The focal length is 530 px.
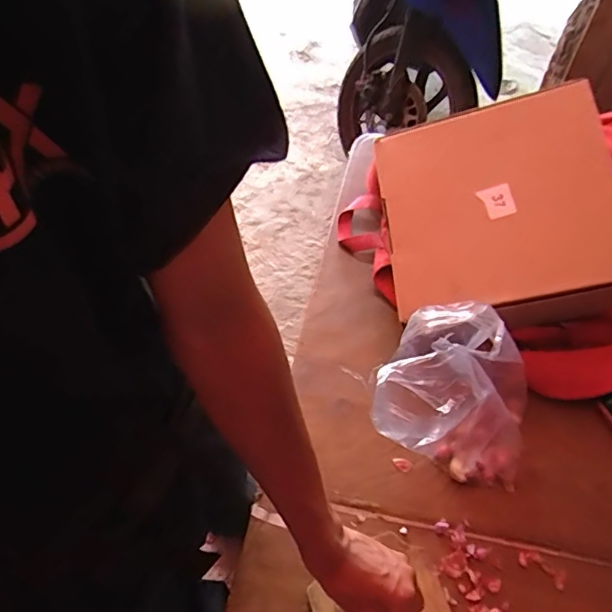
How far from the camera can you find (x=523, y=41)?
2159 mm

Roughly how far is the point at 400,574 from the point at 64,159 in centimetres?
43.3

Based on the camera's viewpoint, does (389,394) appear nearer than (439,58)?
Yes

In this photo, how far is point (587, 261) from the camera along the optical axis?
21.99 inches

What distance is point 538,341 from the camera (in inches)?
25.76

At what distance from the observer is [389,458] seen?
62.1 centimetres

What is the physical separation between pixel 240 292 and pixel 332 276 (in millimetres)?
452

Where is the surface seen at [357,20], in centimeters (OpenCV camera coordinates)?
(16.4, -87.6, 172.1)

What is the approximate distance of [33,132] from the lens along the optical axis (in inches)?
8.25

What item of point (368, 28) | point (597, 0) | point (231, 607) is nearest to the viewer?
point (231, 607)

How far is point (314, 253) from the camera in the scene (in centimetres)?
176.3

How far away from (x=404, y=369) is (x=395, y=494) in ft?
0.676

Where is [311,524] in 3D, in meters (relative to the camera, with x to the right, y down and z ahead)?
(0.005, 0.181, 0.424)

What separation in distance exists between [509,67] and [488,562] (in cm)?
207.6

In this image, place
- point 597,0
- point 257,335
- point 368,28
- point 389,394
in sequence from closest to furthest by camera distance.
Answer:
point 257,335 → point 389,394 → point 597,0 → point 368,28

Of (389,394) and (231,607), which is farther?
(231,607)

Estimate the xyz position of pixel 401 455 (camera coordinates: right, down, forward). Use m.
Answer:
(0.114, 0.182, 0.619)

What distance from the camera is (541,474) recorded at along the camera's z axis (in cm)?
59.7

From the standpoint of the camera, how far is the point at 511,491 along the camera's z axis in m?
0.588

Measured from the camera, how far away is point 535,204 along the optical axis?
61.1cm

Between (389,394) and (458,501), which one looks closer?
(389,394)

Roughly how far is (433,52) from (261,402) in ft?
4.735

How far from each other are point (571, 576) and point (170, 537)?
43.1 cm
